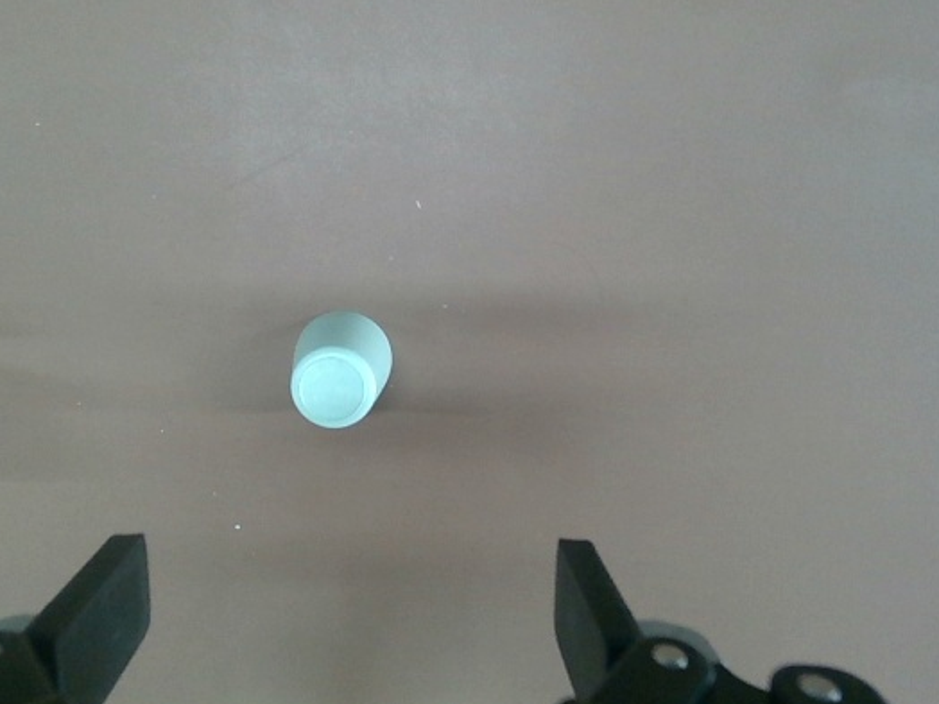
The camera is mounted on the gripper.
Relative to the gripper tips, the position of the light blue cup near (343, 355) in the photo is higher.
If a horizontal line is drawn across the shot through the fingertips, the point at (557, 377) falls above it.
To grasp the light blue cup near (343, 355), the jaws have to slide left.
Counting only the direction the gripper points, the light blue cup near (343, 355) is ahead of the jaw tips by 29 cm.
